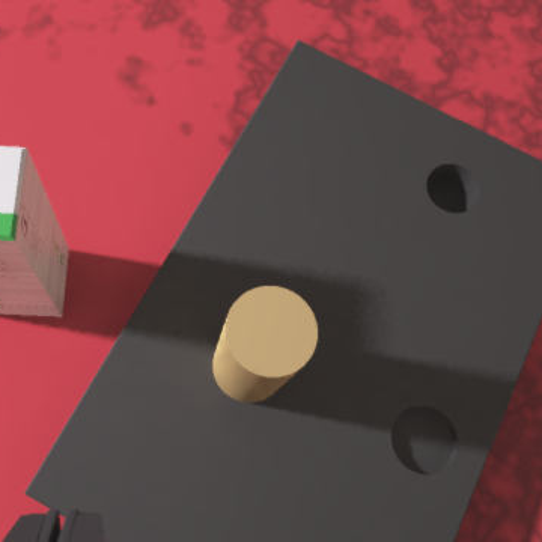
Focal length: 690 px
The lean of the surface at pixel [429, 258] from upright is 90°.
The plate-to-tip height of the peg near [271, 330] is 41 mm.
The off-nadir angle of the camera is 20°.
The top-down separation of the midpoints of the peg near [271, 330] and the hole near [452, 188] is 78 mm.
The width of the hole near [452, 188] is 15 mm.
